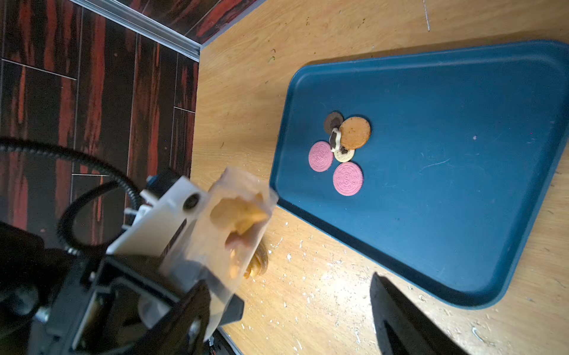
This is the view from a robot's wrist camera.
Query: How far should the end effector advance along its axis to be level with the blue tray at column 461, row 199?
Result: 0.100m more.
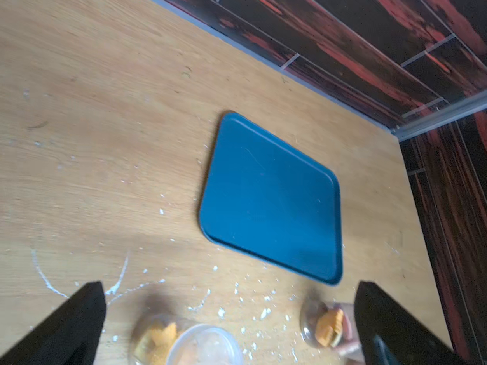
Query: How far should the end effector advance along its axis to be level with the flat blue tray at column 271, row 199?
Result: 0.315m more.
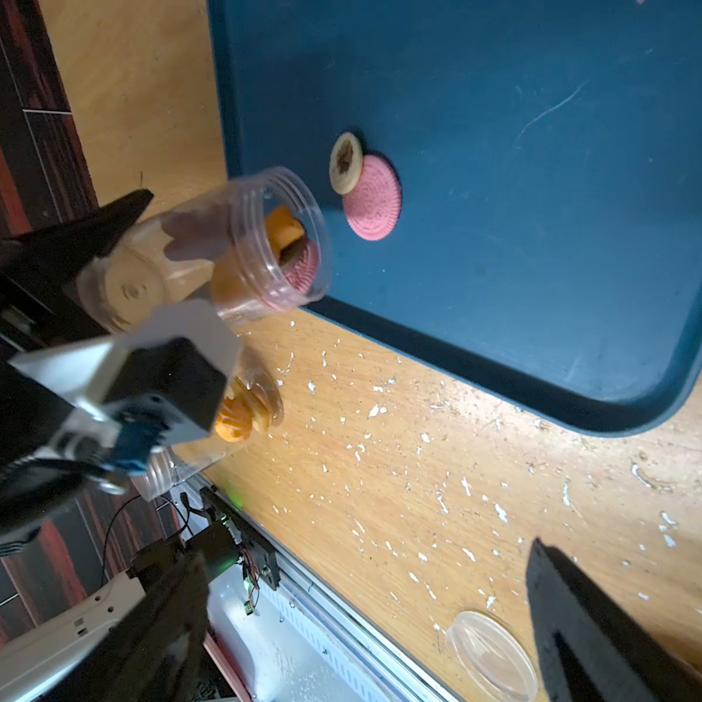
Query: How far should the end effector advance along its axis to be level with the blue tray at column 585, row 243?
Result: 0.099m more.
